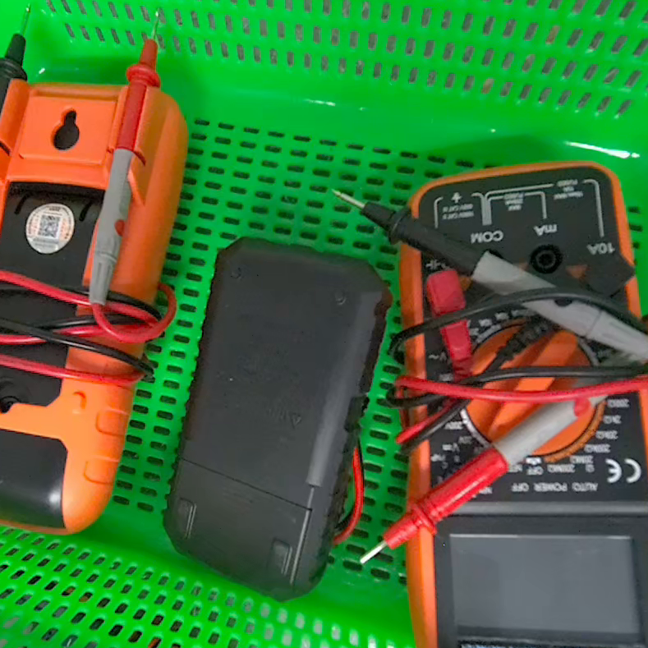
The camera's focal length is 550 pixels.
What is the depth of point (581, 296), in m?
0.169
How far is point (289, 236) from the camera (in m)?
0.246
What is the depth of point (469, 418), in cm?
19.1
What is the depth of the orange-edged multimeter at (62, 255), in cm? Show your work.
Physical span: about 16.5 cm
Edges: (28, 527), (85, 84)
Apparent span = sqrt((85 - 28)^2 + (527 - 84)^2) = 447 px
Distance = focal length * physical span / apparent span = 550 * 16.5 / 447 = 20.3 cm
